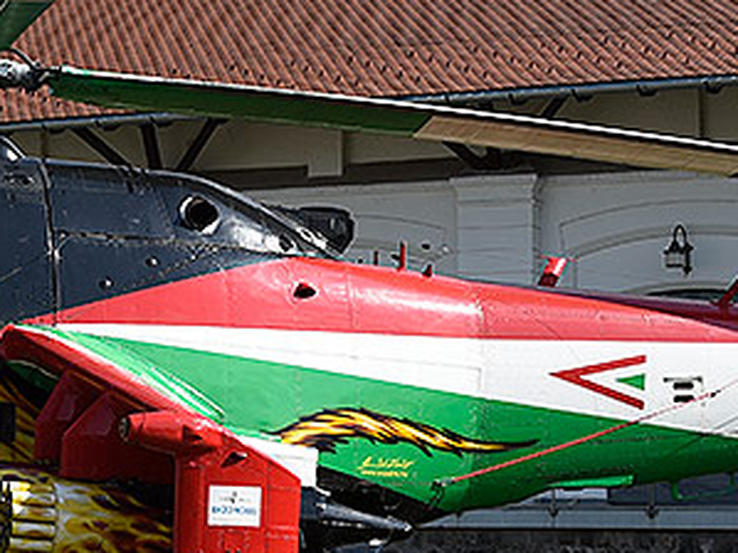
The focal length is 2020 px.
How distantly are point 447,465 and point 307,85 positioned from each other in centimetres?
1423

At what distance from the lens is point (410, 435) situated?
1214 cm

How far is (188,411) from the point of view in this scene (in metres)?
10.9

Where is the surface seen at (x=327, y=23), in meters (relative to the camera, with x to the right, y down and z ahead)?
(-0.61, -3.44, 28.04)

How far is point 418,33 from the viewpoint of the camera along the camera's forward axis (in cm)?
2711

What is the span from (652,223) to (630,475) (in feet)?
40.1

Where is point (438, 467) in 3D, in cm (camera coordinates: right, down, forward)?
(41, 115, 1228)

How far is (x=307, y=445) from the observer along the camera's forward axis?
38.3 feet

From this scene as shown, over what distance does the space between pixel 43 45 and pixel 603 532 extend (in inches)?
436

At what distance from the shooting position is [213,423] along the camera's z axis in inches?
434

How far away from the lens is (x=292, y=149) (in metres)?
26.1

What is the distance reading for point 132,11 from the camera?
30029mm

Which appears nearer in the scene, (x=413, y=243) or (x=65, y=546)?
(x=65, y=546)

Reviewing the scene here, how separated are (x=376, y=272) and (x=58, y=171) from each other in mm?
2010

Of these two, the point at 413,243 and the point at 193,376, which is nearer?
the point at 193,376

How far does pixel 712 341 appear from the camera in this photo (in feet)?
43.3

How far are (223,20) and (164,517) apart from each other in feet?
60.5

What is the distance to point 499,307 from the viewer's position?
1260cm

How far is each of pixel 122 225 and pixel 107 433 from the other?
143 cm

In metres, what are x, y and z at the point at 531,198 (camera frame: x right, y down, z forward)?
(1.95, -0.94, 25.37)
